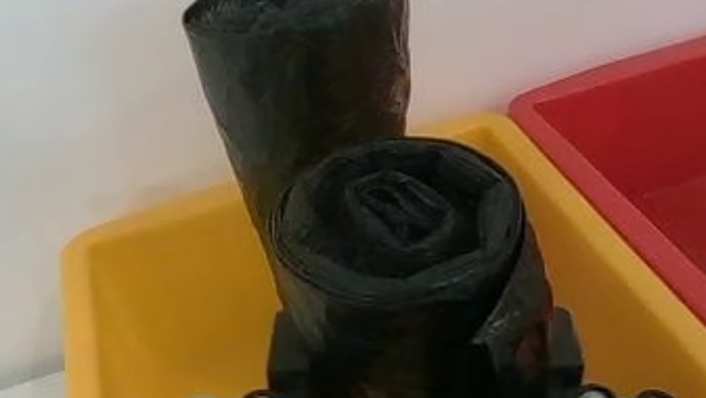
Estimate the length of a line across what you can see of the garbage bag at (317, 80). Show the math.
Real size ≈ 5.5 cm
Edge pixels: (215, 115), (408, 51)
Size in pixels = sqrt((408 - 215)^2 + (115 - 51)^2) = 203 px
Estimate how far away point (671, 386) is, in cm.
24.4
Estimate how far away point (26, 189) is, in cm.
32.0
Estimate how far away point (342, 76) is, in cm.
20.9
